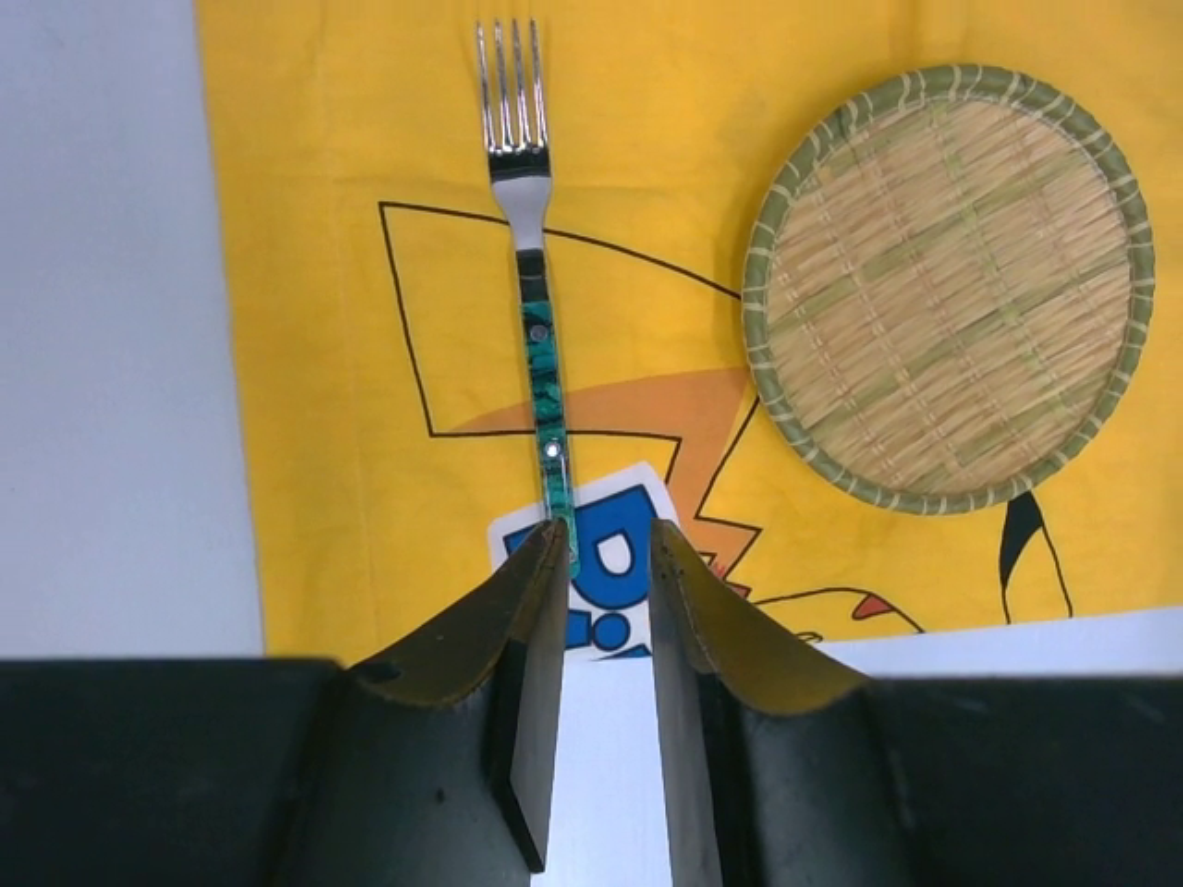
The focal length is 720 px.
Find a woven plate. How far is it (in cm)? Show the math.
Pixel: (947, 287)
Opposite edges: (948, 67), (948, 514)
Size in pixels = 514 − 67 = 447 px
Actual size ≈ 17.8 cm
Distance = focal length × actual size ÷ size in pixels = 720 × 17.8 ÷ 447 = 28.7 cm
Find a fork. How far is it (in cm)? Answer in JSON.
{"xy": [538, 352], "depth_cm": 28.4}
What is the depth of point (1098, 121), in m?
0.30
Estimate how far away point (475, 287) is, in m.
0.28
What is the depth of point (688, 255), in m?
0.29
